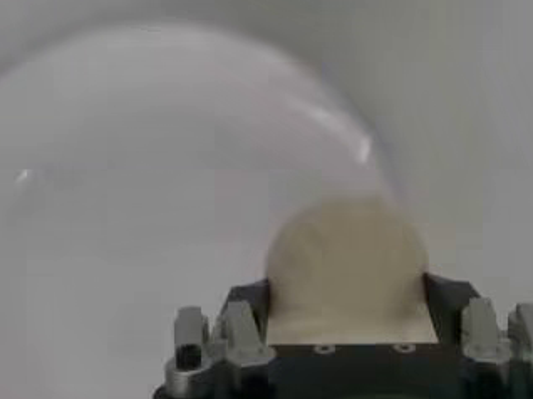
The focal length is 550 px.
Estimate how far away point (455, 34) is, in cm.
43.3
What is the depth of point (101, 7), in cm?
36.0
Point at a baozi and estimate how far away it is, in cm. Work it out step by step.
Position in the image: (347, 267)
Endpoints: (265, 272), (428, 268)
Apparent size = √((428 - 265)² + (272 - 268)²) = 163 px
Actual size ≈ 6.8 cm
Distance from the camera = focal length × actual size / apparent size = 550 × 6.8 / 163 = 22.9 cm
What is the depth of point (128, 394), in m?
0.360
